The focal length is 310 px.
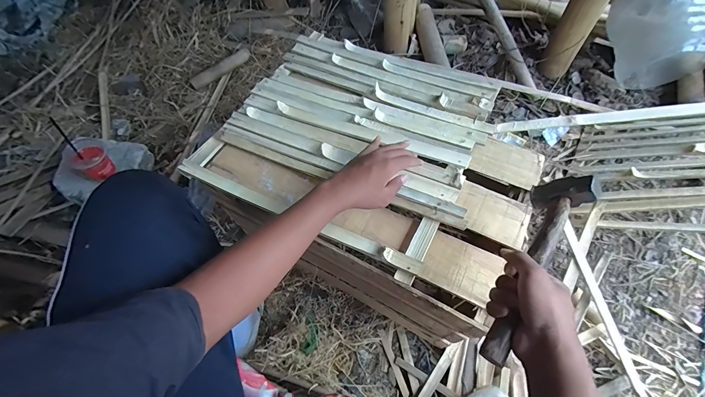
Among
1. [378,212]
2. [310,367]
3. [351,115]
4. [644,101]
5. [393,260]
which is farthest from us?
[644,101]

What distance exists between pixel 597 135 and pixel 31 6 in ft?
7.16

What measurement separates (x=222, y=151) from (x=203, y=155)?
0.04 m

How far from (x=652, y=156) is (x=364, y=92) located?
80.0cm

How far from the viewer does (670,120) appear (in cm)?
85.8

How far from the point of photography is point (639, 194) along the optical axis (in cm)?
76.0

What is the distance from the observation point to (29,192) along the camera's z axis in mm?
875

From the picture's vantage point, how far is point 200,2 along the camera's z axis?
1154 millimetres

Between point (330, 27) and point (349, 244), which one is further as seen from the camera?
point (330, 27)

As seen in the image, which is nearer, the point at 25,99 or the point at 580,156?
the point at 580,156

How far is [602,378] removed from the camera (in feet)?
2.41

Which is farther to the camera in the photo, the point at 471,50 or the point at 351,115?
the point at 471,50

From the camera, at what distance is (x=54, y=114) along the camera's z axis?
100.1cm

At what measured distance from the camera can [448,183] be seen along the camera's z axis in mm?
560

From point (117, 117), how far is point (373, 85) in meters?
0.89

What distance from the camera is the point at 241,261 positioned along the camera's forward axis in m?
0.40

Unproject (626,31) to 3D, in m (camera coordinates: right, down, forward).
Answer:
(0.890, -0.543, 1.016)

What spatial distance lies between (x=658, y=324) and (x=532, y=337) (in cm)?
76.4

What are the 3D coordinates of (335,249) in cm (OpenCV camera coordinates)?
(-3.0, 8.9, 55.1)

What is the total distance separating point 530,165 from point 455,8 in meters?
0.93

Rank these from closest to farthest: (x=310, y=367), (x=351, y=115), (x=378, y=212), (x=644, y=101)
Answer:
(x=378, y=212) → (x=351, y=115) → (x=310, y=367) → (x=644, y=101)

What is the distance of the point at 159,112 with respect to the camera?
40.84 inches

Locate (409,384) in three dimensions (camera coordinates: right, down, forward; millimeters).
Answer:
(136, 439, 738)
